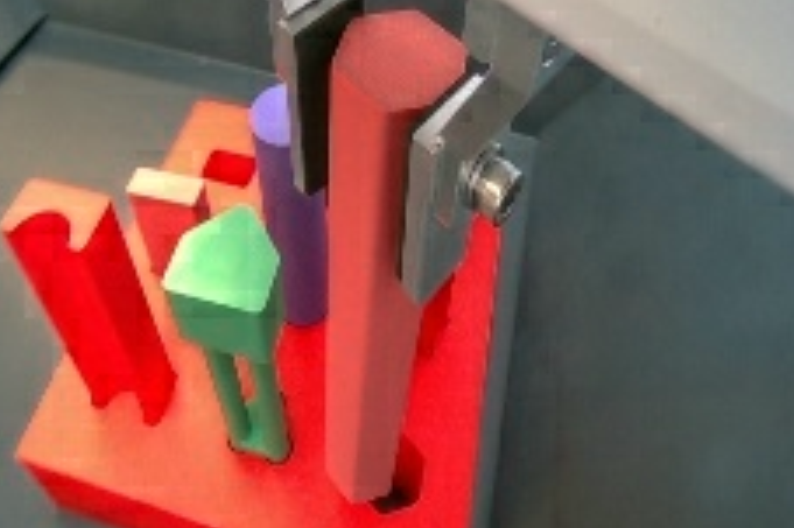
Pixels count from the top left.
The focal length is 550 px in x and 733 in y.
(1) If the left half of the photo were blacked out, could you still see the part of the red board at x=180, y=484?
Solution: no
(2) If x were measured leftward from the right edge, which of the red board at x=180, y=484 and the image centre would have the higher x, the object or the centre?
Solution: the object
